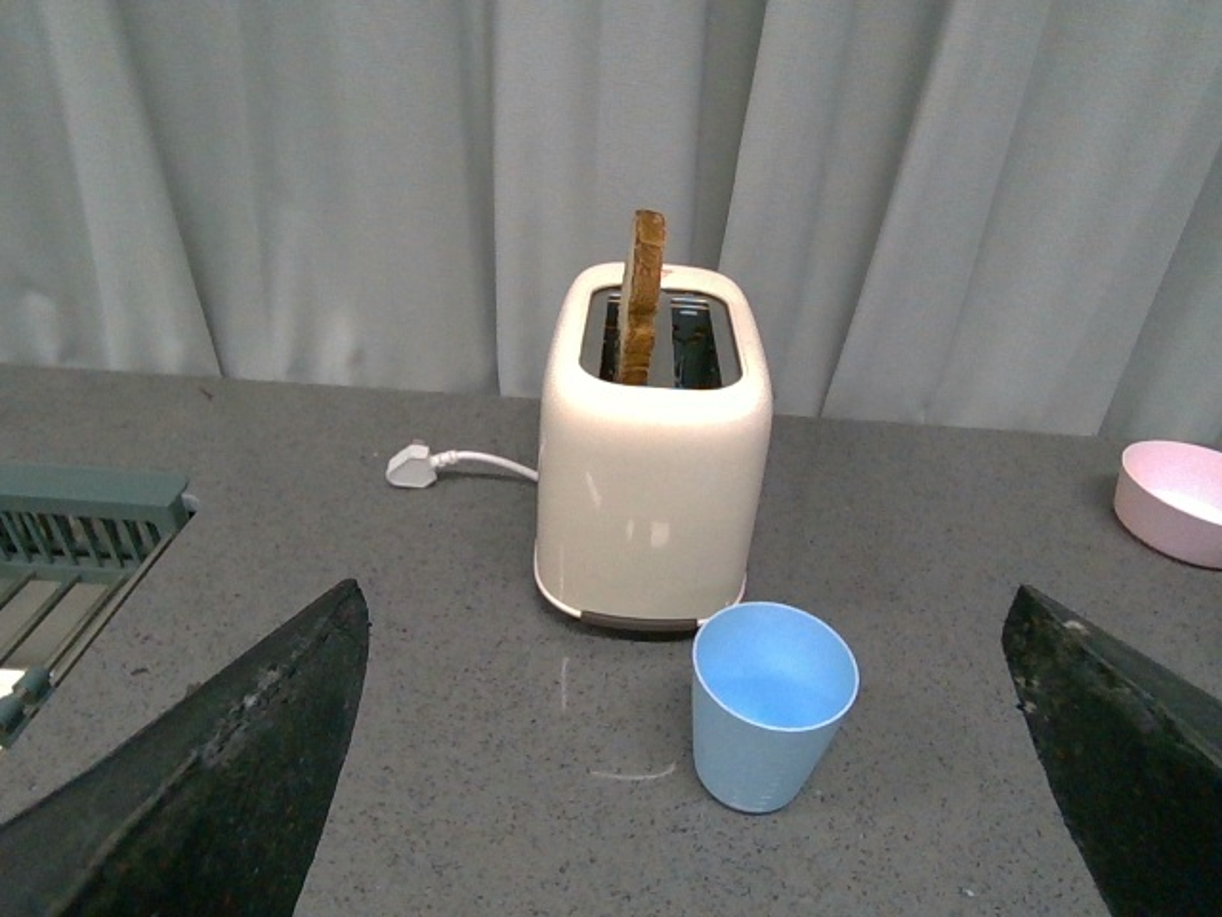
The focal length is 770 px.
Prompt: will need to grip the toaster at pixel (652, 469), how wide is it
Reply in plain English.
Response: The true width of the toaster at pixel (652, 469) is 12.3 centimetres.

